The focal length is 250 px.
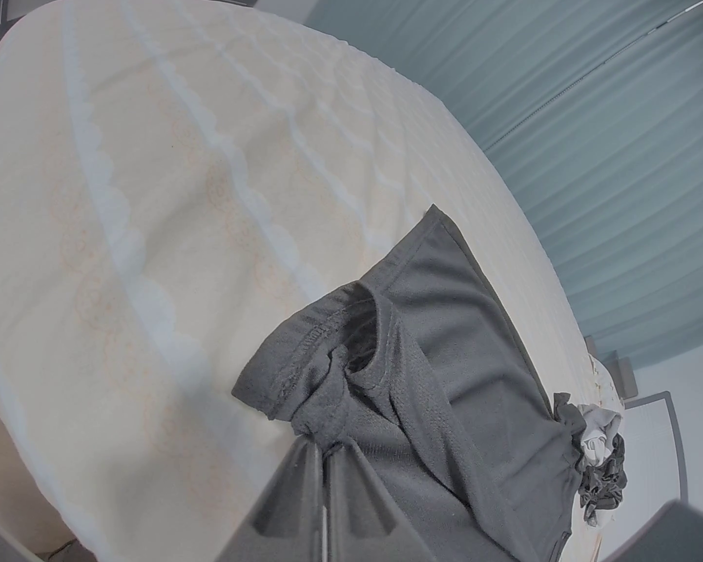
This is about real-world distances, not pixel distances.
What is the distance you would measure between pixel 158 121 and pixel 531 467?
43.2 centimetres

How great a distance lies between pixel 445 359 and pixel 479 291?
0.11m

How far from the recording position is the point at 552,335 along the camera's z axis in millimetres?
503

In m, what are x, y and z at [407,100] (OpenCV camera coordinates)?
(0.143, -0.439, 0.552)

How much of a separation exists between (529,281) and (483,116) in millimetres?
1230

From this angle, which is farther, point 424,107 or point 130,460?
point 424,107

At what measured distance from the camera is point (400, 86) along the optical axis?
62.4 cm

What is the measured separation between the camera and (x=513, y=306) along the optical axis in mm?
356

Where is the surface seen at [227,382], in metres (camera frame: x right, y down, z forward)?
(-0.050, 0.041, 0.091)

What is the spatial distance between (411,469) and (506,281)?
0.35 m

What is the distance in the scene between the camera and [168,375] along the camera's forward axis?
7.7 cm

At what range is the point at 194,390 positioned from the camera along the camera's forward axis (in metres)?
0.08

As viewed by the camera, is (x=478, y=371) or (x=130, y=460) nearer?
(x=130, y=460)

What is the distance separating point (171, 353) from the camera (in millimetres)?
82

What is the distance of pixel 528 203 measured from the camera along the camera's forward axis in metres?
1.29

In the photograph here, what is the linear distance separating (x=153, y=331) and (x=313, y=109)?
9.93 inches

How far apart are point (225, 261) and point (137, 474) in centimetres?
9.9

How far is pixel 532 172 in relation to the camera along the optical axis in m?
1.21

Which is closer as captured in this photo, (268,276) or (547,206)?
(268,276)

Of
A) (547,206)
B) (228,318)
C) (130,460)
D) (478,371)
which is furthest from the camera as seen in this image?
(547,206)

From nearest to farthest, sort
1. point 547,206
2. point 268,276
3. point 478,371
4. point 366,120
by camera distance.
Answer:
point 268,276 < point 478,371 < point 366,120 < point 547,206

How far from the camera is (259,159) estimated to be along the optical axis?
0.16 meters

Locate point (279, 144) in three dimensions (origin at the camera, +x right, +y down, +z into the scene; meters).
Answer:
(-0.052, -0.104, 0.176)
